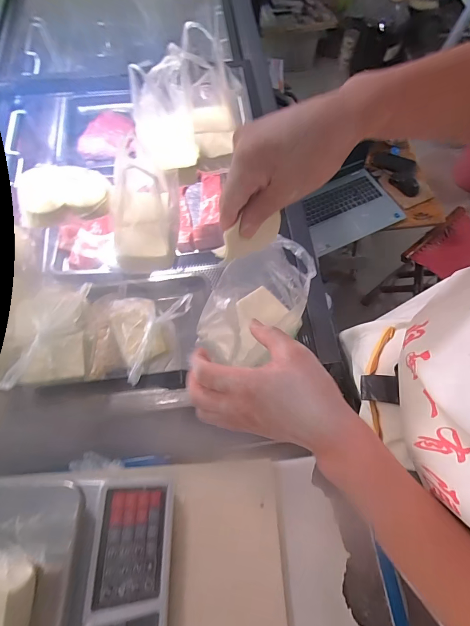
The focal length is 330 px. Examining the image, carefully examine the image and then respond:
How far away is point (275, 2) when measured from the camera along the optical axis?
2.07 metres

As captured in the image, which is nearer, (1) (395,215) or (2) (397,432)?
(2) (397,432)

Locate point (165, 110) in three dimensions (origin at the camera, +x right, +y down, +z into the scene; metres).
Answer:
(-0.145, -0.426, 0.691)

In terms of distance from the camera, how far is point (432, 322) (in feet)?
1.00

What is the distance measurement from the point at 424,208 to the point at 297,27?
6.023 ft

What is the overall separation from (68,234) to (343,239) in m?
0.89

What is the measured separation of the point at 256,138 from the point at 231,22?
3.743 ft

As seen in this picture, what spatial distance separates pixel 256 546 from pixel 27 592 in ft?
0.86

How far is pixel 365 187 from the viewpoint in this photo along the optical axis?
118.9cm

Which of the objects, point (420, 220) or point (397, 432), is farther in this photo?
point (420, 220)

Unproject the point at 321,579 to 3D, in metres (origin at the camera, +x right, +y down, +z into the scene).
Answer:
(0.113, 0.349, 0.430)

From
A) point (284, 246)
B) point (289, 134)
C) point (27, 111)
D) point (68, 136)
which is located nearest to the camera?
point (289, 134)

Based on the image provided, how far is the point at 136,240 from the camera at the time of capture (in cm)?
63.3

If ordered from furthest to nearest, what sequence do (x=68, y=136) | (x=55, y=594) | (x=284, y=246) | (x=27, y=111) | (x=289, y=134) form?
(x=68, y=136) → (x=27, y=111) → (x=284, y=246) → (x=55, y=594) → (x=289, y=134)

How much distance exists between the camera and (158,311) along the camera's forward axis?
62.9cm

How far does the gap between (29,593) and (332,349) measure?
524 mm

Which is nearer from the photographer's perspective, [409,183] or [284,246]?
[284,246]

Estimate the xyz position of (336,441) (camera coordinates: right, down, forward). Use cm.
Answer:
(8.6, 10.9, 28.1)

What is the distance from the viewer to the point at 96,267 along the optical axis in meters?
1.02

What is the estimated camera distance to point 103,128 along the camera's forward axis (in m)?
1.20

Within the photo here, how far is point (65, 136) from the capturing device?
116.4cm

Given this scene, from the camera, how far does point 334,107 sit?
26.7 cm

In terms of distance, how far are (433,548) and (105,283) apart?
0.95 meters
